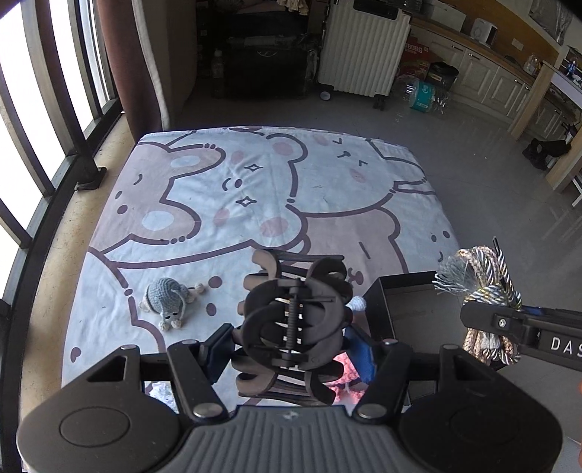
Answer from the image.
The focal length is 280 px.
How much is the distance from the surface at (422, 97) to the surface at (434, 93)? Round it. Say it as you would aloud. Answer: seven centimetres
Which is nearer to the camera, would you say: the surface at (296, 38) or the surface at (166, 106)? Answer: the surface at (166, 106)
I want to know how far the surface at (472, 175) is from the camera. Round it. Say it as you would aloud. Answer: one hundred one centimetres
Guess how far the surface at (225, 246) is from the lens. Round it. Say it as you would aloud. Answer: forty-four centimetres
Estimate the camera's range to the surface at (422, 97). Round it. Say it as you would aloud. Answer: one hundred twenty-one centimetres
How long would a straight line from the surface at (166, 106) to the surface at (152, 64) be? Round it. Say it as you would aloud. Answer: twelve centimetres
Looking at this photo, what's the depth of the surface at (152, 64)? Round it. Say it as you would aloud. Answer: forty-nine centimetres
Depth to the surface at (434, 93), please. Round it. Say it as you would aloud. Answer: one hundred nineteen centimetres
